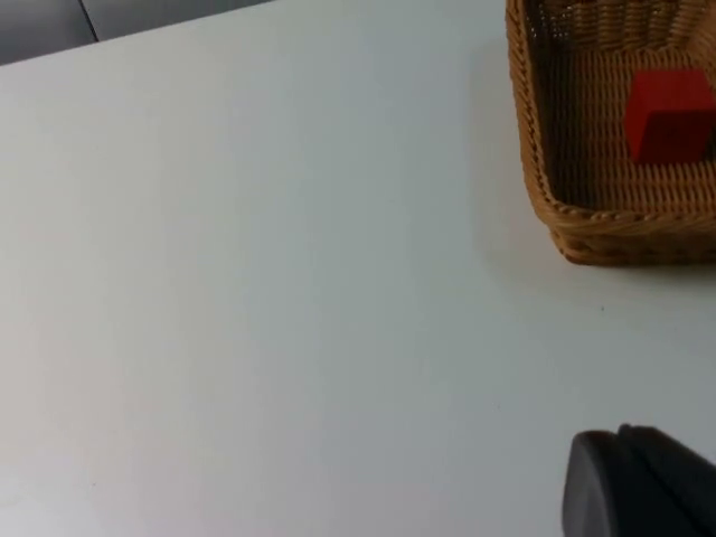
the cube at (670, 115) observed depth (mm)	499
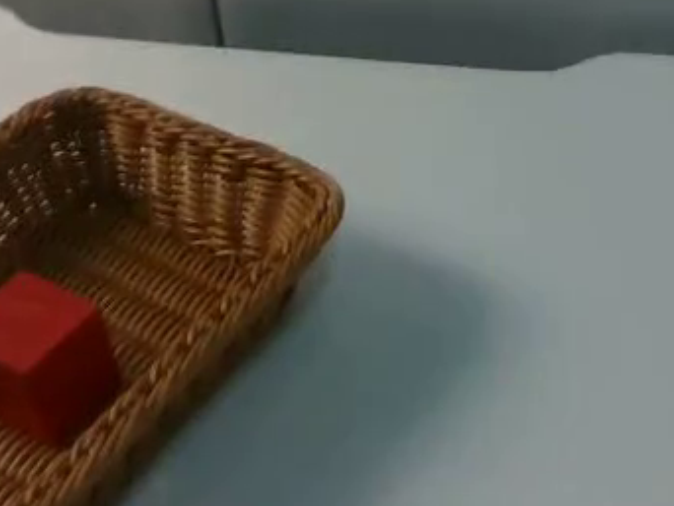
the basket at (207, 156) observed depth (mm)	635
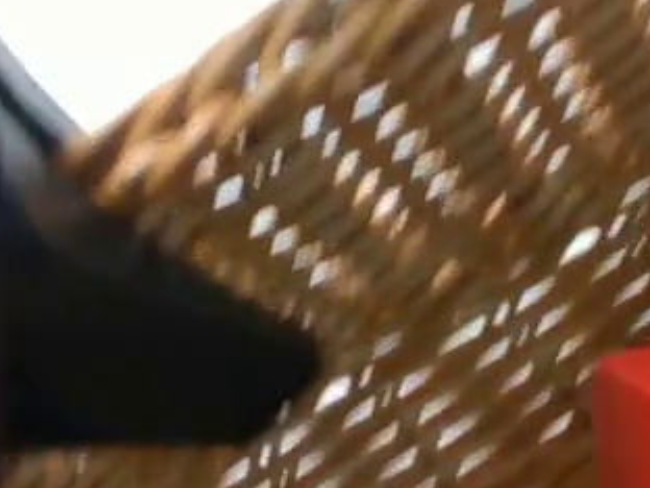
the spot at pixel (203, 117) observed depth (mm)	156
